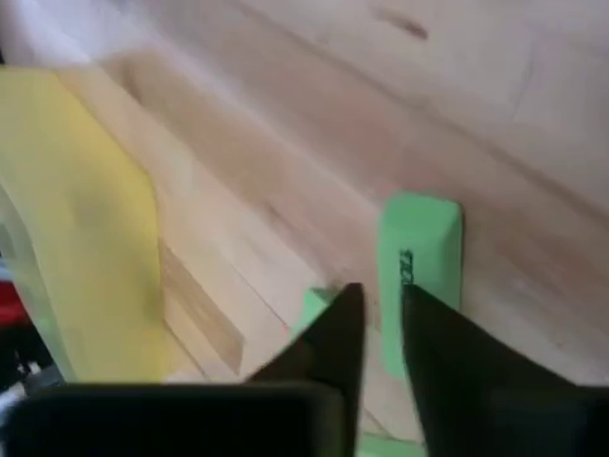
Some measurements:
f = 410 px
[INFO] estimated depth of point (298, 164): 147 millimetres
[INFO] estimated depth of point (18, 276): 435 millimetres
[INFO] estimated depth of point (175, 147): 218 millimetres
